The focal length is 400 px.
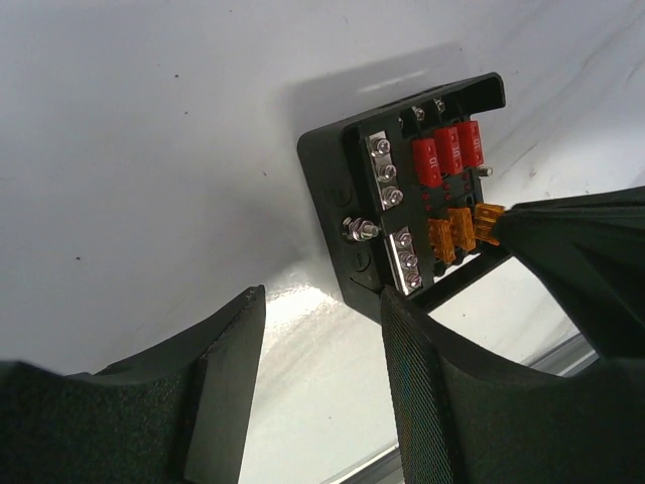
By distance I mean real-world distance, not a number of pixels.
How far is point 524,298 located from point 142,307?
9.08 inches

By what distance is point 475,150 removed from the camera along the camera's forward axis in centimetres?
16.6

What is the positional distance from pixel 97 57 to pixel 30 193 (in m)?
0.047

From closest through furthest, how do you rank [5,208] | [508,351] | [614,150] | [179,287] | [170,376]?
[170,376] < [5,208] < [179,287] < [508,351] < [614,150]

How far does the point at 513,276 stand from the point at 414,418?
0.187m

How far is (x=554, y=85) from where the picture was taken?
9.26 inches

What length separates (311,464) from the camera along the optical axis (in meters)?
0.194

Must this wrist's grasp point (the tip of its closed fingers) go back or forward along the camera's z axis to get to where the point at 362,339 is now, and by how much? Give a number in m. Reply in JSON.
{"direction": "forward", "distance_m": 0.046}

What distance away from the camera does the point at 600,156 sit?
27.4cm

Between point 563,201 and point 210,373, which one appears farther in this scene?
point 563,201

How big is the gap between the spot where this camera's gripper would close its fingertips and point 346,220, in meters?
0.033

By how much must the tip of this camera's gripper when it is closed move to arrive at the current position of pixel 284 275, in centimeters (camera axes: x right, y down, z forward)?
(-1.0, -0.4, 1.8)

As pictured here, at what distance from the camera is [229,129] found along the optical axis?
0.479ft

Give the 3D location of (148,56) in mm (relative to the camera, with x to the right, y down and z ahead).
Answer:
(-57, -62, 129)

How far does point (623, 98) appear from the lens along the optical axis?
0.904ft

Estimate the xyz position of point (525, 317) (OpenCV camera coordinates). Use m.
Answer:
(0.136, 0.049, 0.263)

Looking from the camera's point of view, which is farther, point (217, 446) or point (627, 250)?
point (627, 250)

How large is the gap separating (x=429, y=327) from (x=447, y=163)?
0.085m

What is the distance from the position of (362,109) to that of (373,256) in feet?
0.213

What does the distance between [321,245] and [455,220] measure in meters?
0.059

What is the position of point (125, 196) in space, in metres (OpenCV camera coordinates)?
(-0.067, -0.016, 0.133)

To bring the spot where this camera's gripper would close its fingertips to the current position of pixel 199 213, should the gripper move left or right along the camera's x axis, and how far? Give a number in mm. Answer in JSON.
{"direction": "left", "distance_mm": 39}

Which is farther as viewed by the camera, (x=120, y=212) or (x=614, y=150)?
(x=614, y=150)

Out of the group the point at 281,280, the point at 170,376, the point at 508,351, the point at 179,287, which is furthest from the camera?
the point at 508,351

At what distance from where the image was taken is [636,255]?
12.1 centimetres

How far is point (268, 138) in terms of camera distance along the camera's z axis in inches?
6.07

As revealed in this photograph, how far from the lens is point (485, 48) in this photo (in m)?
0.203
